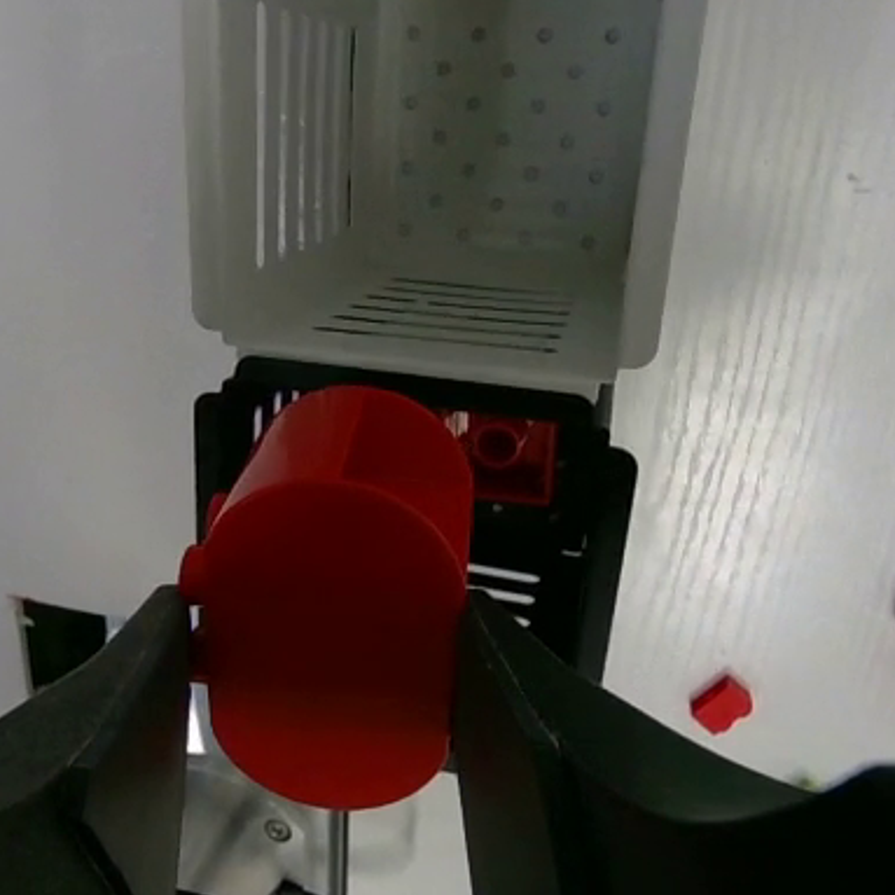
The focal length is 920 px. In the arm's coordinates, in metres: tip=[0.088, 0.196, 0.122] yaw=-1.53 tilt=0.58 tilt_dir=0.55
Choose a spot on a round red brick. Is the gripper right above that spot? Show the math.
Round red brick: pixel (337, 592)
Where the gripper would land: (324, 609)
Gap right in the image ≈ 0.006 m
Gap up in the image ≈ 0.011 m
Image right, in the arm's axes = (cos(yaw), sin(yaw)) = (cos(-1.53), sin(-1.53)) = (0.041, -0.999)
Image up, in the arm's axes = (-sin(yaw), cos(yaw)) = (0.999, 0.041)
Move = gap right * image right + gap up * image up = 0.006 * (0.041, -0.999) + 0.011 * (0.999, 0.041) = (0.011, -0.006) m
Goal = tip + move = (0.088, 0.196) + (0.011, -0.006) = (0.099, 0.190) m
Length of the move = sqrt(0.011^2 + (-0.006)^2) = 0.013 m
Lined up (within 0.02 m)? 0.013 < 0.02, so yes
